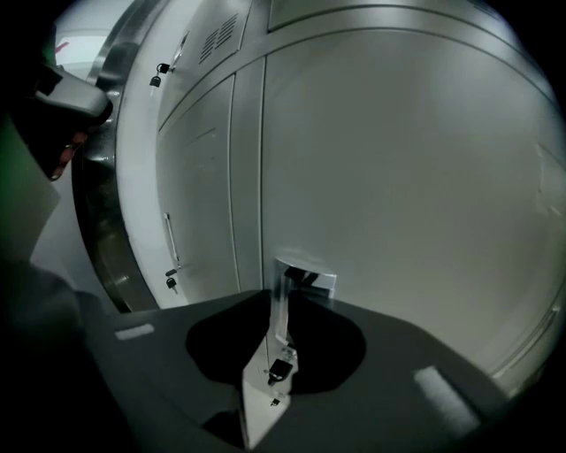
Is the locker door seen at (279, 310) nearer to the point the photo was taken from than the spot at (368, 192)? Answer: Nope.
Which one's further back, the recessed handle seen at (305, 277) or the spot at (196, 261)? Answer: The spot at (196, 261).
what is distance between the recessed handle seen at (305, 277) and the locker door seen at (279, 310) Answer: 47 millimetres.
